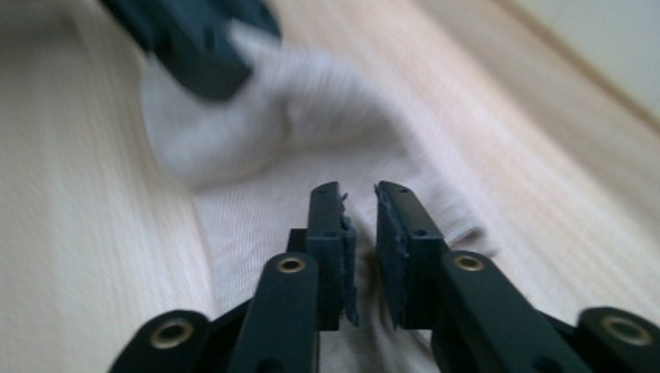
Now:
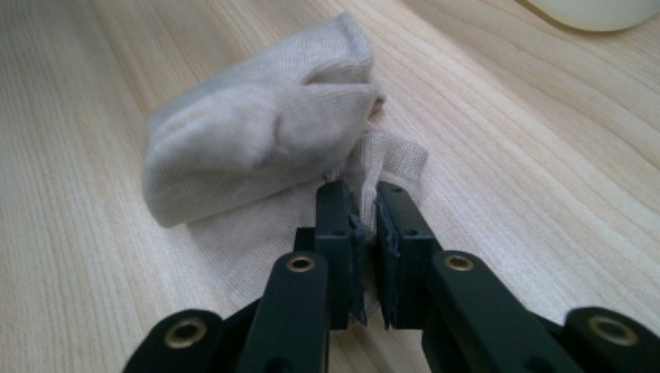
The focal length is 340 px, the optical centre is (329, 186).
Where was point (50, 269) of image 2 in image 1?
out of view
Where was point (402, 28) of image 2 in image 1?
[533, 154]
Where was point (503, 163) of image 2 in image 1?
out of view
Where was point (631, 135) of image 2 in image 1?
out of view
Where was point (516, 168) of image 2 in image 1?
out of view
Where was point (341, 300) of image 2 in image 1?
on the gripper
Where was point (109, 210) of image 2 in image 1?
hidden
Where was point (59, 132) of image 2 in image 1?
[133, 234]
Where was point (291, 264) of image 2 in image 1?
on the gripper
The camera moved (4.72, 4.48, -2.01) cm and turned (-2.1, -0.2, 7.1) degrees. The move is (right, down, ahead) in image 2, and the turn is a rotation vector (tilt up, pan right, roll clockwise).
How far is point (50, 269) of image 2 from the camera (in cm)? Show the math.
Match in image 1: out of view, so can't triangulate
Depth by eye ≈ 11.7 cm
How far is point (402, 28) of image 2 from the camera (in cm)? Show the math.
Match in image 1: (533, 154)
Lens distortion: small
Corrected for the turn = (533, 154) rotated by (2.1, 0.2, -7.1) degrees = (529, 116)
Shift in x = 529 − 402 = 127 px
Pixels from centre = 529 − 329 = 200 px
Depth = (focal length × move right − pixels from centre × move ahead) ÷ shift = (340 × 4.72 − 200 × (-2.01)) ÷ 127 = (1604.8 − (-402)) ÷ 127 = 2006.8 ÷ 127 = 15.8 cm
